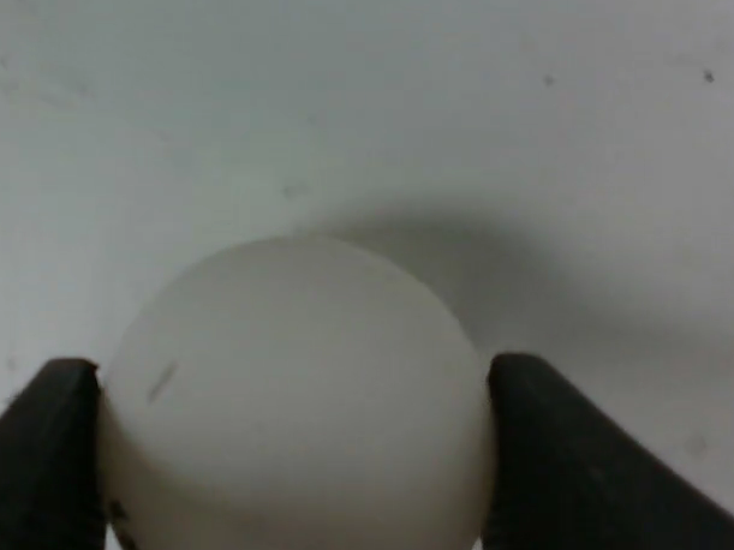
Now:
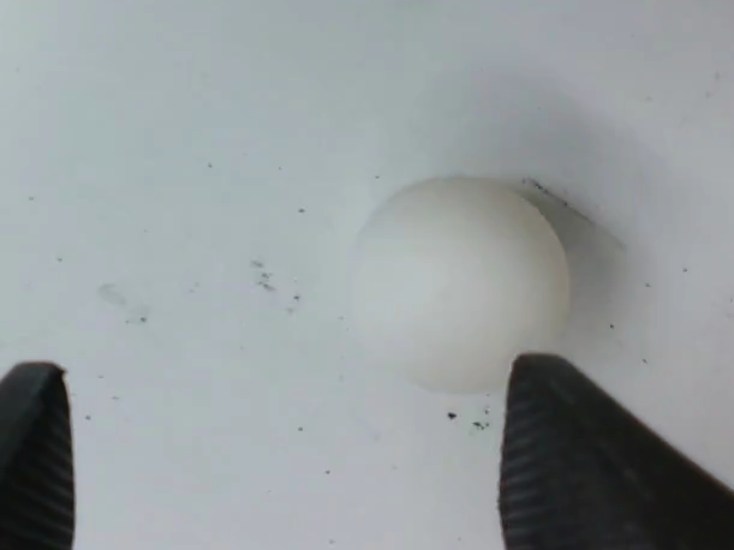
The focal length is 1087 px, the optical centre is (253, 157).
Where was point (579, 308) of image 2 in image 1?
out of view
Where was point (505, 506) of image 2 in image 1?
on the gripper
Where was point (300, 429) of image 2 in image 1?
out of view
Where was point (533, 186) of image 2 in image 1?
out of view
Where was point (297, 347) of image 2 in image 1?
out of view
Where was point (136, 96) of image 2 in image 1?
out of view
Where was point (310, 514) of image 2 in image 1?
out of view
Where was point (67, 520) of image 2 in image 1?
on the gripper
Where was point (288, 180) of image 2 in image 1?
out of view
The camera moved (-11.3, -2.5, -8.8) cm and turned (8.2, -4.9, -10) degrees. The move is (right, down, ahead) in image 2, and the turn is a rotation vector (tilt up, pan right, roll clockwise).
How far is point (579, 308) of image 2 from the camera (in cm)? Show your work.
In image 1: out of view, so can't triangulate
Depth ~ 21.9 cm
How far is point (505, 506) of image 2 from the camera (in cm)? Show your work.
In image 1: it moves with the camera, so can't triangulate
Depth ~ 11.7 cm
